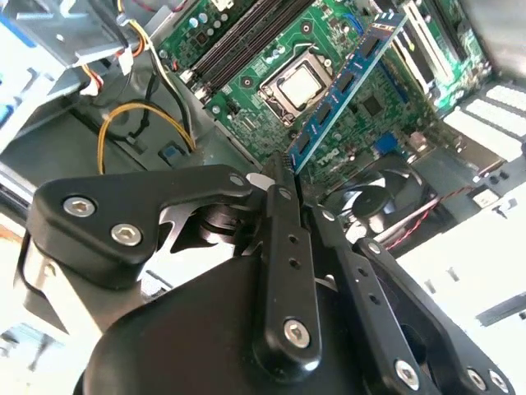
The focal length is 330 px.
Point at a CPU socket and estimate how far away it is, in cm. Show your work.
Pixel: (294, 88)
Endpoints: (270, 109), (327, 59)
Size in the image = √((327 − 270)² + (109 − 59)²) = 76 px
Real size ≈ 7.3 cm
Distance from the camera = focal length × real size ÷ size in the image = 330 × 7.3 ÷ 76 = 31.7 cm
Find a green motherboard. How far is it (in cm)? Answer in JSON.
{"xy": [389, 103], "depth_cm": 34.0}
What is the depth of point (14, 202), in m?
0.22
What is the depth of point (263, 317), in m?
0.07
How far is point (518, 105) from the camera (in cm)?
28.4
